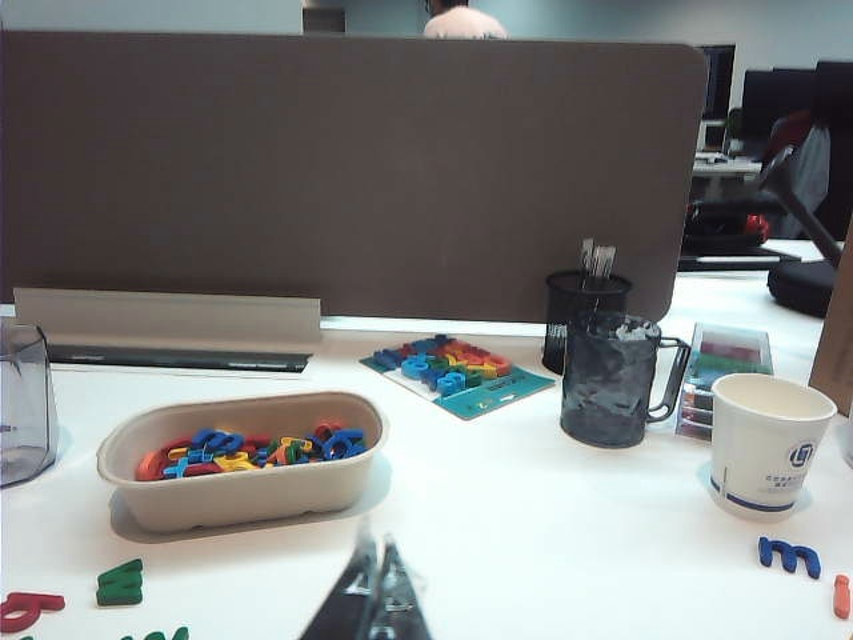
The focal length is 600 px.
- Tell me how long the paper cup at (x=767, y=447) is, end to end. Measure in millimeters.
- 99 millimeters
